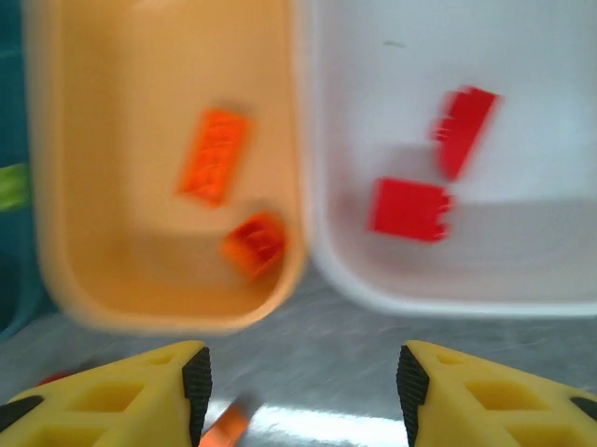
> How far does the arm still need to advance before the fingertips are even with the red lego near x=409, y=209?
roughly 11.3 centimeters
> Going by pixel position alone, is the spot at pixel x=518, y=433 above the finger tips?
no
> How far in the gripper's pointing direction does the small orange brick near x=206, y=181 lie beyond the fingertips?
roughly 16.8 centimeters
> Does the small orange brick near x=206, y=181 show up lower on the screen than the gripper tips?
no
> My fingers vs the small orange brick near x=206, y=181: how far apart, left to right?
left 6.6 centimeters
